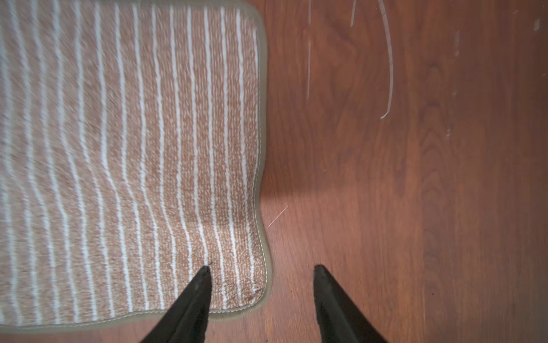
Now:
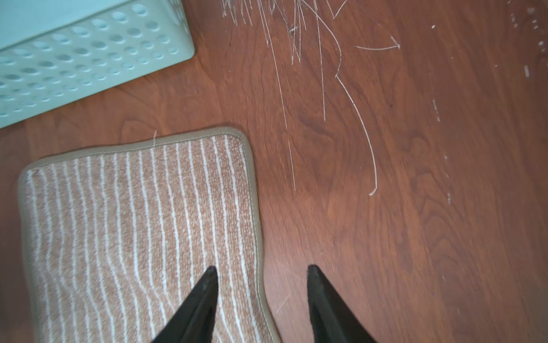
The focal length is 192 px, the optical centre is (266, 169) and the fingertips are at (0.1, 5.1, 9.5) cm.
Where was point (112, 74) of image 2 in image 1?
out of view
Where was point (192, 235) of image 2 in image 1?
[182, 127]
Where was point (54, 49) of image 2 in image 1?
out of view
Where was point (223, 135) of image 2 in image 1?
[235, 8]
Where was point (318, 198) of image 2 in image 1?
[331, 112]
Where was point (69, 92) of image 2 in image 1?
out of view
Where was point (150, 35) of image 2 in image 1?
out of view
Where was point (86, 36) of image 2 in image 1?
out of view
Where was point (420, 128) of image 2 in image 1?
[439, 59]
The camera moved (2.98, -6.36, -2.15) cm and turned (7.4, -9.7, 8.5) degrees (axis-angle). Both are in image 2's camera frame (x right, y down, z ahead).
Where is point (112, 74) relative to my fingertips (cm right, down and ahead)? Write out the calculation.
Same point in image 1: out of view, so can't triangulate
Depth ≈ 19.0 cm
Right of the camera ≈ -15.3 cm
Down from the camera ≈ -8.8 cm
From the fingertips = (right, down, depth) - fingertips = (-15.3, -8.8, 19.0) - (0.1, 5.1, 9.5) = (-15.4, -13.9, 9.5) cm
Is that point where the fingertips would close? no
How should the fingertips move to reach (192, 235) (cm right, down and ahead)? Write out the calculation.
Same point in image 1: (182, 127)
Lens distortion: small, but non-square pixels can throw off triangulation
Depth ≈ 19.3 cm
Right of the camera ≈ -7.5 cm
Down from the camera ≈ 6.1 cm
From the fingertips = (right, down, depth) - fingertips = (-7.5, 6.1, 19.3) - (0.1, 5.1, 9.5) = (-7.6, 1.0, 9.8) cm
Is that point where the fingertips would close? no
